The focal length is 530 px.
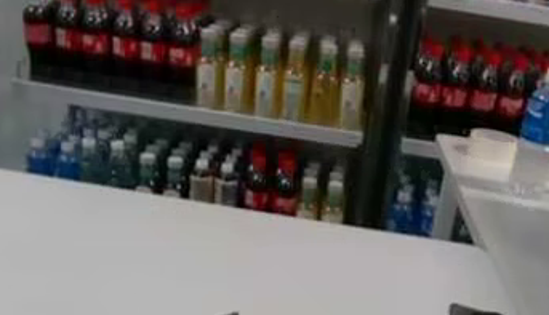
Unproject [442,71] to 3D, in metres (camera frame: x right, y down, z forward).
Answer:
(0.414, -0.211, 1.284)

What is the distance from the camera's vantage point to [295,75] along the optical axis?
1312 millimetres

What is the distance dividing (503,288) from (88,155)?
3.783 feet

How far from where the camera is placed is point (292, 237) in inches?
23.36

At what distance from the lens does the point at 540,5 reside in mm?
1180

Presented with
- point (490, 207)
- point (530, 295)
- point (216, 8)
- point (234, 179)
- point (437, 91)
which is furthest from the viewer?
point (216, 8)

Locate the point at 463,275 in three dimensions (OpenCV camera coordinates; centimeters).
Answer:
(20.6, 12.8, 54.9)

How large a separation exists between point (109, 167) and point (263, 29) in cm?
54.2

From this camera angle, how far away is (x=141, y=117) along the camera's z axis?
160.9 centimetres

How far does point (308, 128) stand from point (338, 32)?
1.367 feet

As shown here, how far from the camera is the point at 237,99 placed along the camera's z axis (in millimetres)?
1354

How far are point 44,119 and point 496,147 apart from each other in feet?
4.078

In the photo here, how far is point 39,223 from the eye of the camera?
575 millimetres

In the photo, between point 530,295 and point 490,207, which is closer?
point 530,295

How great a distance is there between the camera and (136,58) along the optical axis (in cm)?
136.0

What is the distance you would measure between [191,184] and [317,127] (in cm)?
36.8

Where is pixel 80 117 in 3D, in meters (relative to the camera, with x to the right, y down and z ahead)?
(-0.579, -0.116, 1.698)

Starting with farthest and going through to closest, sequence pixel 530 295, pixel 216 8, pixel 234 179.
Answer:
pixel 216 8 > pixel 234 179 > pixel 530 295

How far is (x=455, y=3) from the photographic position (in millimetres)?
1195

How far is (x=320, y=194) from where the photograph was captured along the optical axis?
1.425 meters

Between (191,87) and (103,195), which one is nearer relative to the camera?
(103,195)

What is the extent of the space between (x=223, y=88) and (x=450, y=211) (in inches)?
24.70

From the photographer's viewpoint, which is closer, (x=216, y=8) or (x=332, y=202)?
(x=332, y=202)
